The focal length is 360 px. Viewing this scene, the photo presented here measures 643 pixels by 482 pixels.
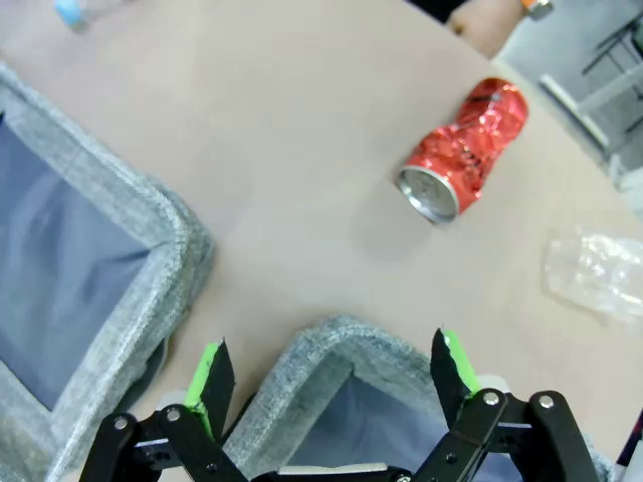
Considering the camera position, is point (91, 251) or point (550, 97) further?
point (550, 97)

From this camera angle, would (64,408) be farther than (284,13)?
No

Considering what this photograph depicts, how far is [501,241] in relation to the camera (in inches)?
10.84

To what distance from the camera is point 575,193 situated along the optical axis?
29.4 cm

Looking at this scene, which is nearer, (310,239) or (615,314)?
(310,239)

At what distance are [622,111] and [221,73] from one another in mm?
2151

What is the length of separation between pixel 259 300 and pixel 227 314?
2.4 cm

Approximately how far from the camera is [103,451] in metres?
0.074

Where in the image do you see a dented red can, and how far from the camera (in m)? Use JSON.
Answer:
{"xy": [463, 149], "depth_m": 0.235}

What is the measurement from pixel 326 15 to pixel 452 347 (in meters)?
0.294

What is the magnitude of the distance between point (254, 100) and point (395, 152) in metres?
0.114

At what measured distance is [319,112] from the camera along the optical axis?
0.267m

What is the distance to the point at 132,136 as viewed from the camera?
0.806ft

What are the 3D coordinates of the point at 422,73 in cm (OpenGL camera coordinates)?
(8.8, 15.2, -28.5)

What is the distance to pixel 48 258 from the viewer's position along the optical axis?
220mm

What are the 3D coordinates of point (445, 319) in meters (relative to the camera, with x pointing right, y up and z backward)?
(0.093, -0.052, -0.261)

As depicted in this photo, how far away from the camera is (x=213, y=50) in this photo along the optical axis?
263 millimetres

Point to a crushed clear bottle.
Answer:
[599, 270]

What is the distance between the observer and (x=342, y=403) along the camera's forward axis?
23.4 cm
